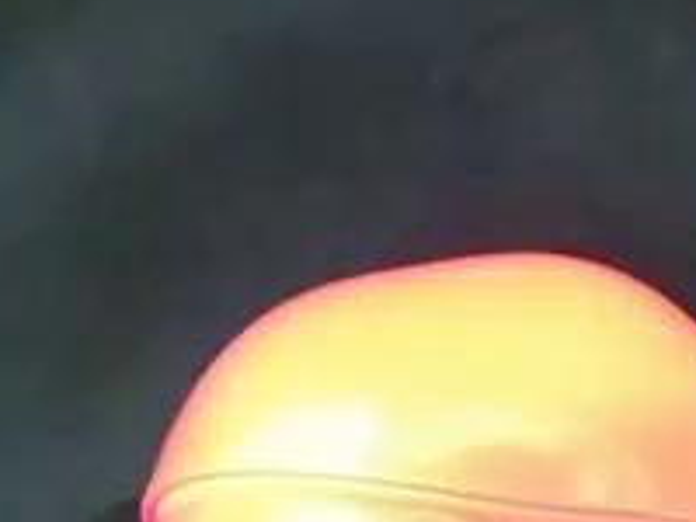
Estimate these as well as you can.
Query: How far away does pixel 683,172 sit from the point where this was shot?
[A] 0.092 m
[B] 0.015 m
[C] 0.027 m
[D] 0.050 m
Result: A
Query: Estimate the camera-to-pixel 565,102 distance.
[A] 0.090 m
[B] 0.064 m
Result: A
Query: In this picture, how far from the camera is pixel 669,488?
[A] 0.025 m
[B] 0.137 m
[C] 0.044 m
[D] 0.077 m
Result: D
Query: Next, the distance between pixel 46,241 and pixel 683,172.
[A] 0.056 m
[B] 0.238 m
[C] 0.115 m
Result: A
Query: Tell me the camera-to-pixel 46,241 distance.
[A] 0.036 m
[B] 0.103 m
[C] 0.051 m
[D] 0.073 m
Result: B
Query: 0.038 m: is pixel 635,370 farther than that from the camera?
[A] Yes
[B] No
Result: A
